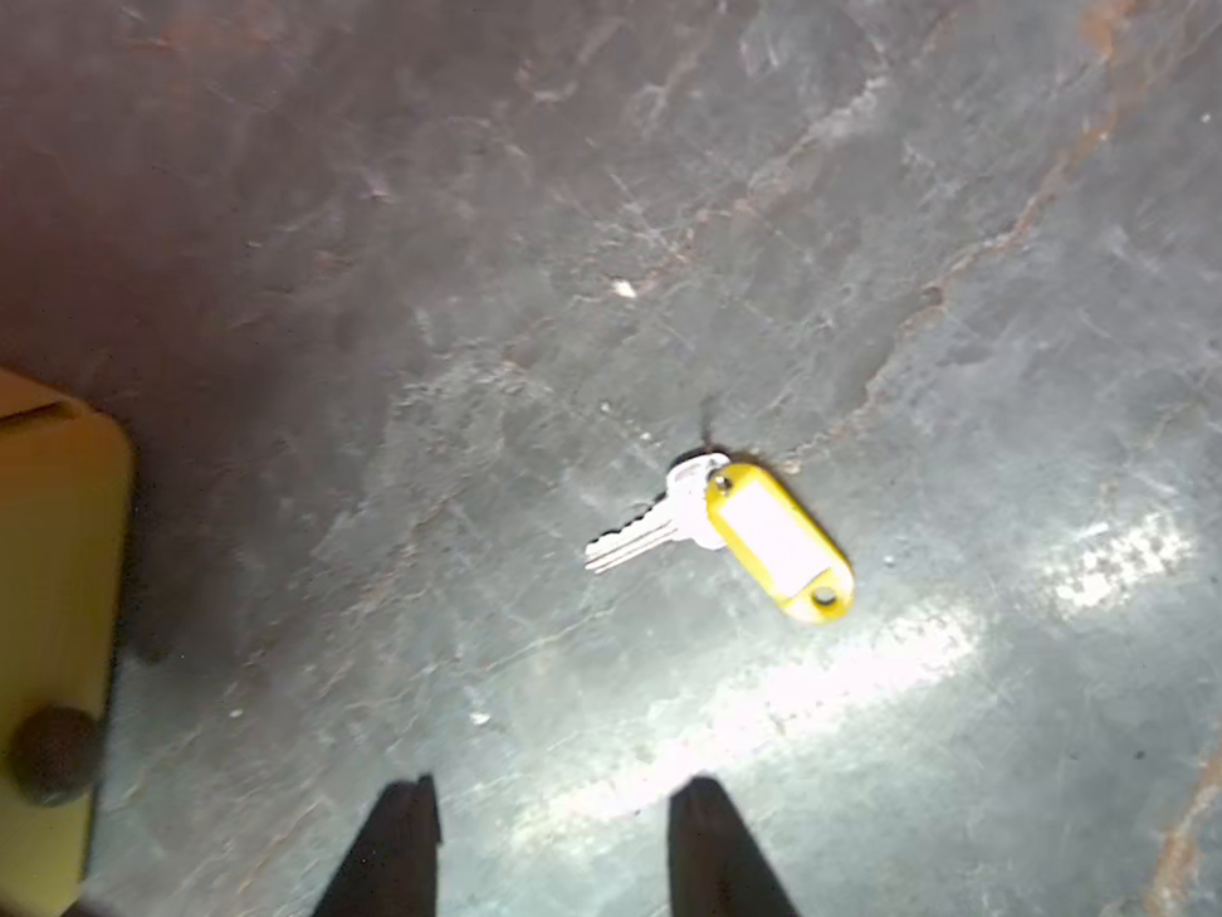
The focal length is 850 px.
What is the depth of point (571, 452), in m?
0.252
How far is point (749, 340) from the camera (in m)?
0.231
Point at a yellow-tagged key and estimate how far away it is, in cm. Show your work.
Position in the image: (768, 531)
Opposite edges: (713, 469), (842, 615)
Size in pixels = √((842 - 713)² + (615 - 469)²) = 195 px
Physical size ≈ 5.1 cm
Depth = focal length × physical size / size in pixels = 850 × 5.1 / 195 = 22.2 cm
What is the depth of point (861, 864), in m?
0.244
